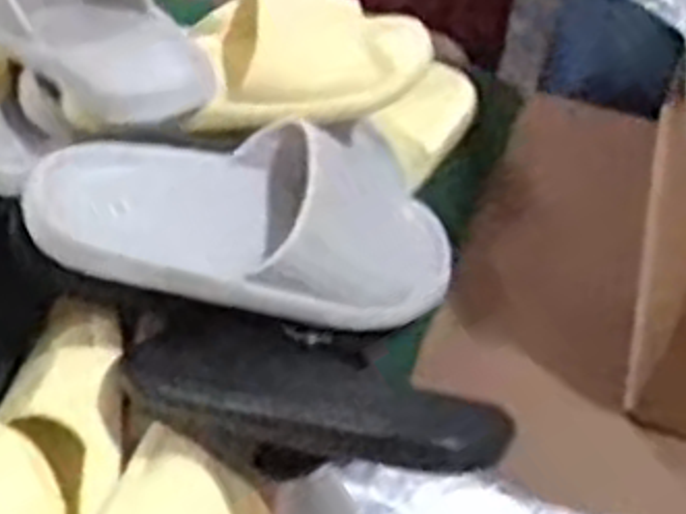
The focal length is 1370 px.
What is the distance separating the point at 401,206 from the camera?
2.952 feet

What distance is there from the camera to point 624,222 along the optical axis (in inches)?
47.87

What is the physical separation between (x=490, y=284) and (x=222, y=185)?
0.307 m

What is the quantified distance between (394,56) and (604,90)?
0.428 meters

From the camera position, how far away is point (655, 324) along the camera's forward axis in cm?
94.9

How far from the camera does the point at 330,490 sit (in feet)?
2.794

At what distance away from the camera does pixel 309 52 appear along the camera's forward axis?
0.899m

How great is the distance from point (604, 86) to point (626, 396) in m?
0.396

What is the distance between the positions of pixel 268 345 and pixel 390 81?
0.649 feet

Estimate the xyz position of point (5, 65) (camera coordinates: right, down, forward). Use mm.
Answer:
(-239, -136, 949)

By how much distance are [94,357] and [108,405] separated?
0.040m

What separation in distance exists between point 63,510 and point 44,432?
2.00 inches

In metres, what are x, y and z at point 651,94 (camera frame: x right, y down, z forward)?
(0.267, -0.142, 1.229)

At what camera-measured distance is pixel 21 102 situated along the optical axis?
93.3 centimetres

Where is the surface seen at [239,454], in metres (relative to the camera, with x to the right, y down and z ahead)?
(-0.058, 0.110, 0.760)

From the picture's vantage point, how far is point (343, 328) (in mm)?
828

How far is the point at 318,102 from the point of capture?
2.921ft

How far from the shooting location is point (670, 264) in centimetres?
93.9
